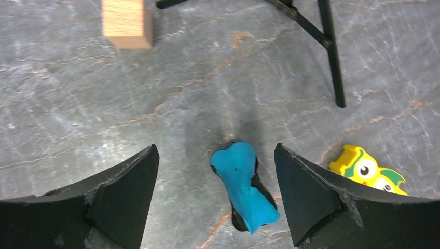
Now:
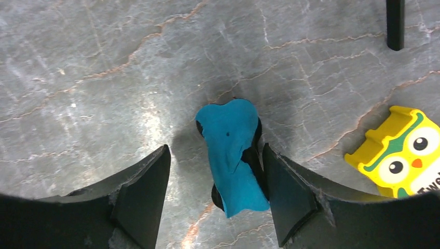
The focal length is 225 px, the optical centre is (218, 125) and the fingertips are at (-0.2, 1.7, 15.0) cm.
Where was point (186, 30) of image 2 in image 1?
[200, 90]
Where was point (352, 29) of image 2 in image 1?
[313, 93]
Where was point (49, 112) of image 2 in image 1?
[82, 151]
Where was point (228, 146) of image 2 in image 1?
[238, 178]
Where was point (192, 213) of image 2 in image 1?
[200, 236]
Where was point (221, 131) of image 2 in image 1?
[231, 168]
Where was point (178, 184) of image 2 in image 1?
[189, 211]
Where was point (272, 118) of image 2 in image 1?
[263, 154]
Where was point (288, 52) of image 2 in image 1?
[272, 107]
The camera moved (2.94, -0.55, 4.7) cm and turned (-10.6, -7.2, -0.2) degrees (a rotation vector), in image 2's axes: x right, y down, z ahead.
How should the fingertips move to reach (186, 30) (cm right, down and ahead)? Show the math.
Same point in image 1: (200, 90)
Lens distortion: small
Corrected for the turn = (200, 90) rotated by (10.6, 7.2, 0.2) degrees = (228, 46)
Disparity in x = 228 - 186 = 42 px
Pixels from centre = 228 - 218 = 10 px
Depth = (focal length · move right - pixels from centre · move ahead) / disparity = (225 · 2.94 - 10 · 4.7) / 42 = (661.5 - 47) / 42 = 614.5 / 42 = 14.6 cm
Right of the camera = (x - centre x) · depth / focal length = (186 - 218) · 14.6 / 225 = -2.1 cm
Down from the camera = (y - centre y) · depth / focal length = (30 - 125) · 14.6 / 225 = -6.2 cm
From the fingertips = (right, down, depth) - fingertips = (-2.1, -6.2, 14.6) - (-0.2, 1.7, 15.0) = (-1.9, -7.9, -0.4) cm
Between the fingers? no
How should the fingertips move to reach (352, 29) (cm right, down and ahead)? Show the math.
Same point in image 1: (313, 93)
Lens distortion: small
Corrected for the turn = (313, 93) rotated by (10.6, 7.2, 0.2) degrees = (354, 46)
Disparity in y = 46 - 29 = 17 px
Pixels from centre = 46 - 125 = -79 px
Depth = (focal length · move down - pixels from centre · move ahead) / disparity = (225 · (-0.55) - (-79) · 4.7) / 17 = (-123.75 - (-371.3)) / 17 = 247.55 / 17 = 14.6 cm
Right of the camera = (x - centre x) · depth / focal length = (352 - 218) · 14.6 / 225 = 8.7 cm
Down from the camera = (y - centre y) · depth / focal length = (29 - 125) · 14.6 / 225 = -6.2 cm
From the fingertips = (right, down, depth) - fingertips = (8.7, -6.2, 14.6) - (-0.2, 1.7, 15.0) = (8.9, -7.9, -0.4) cm
Between the fingers? no
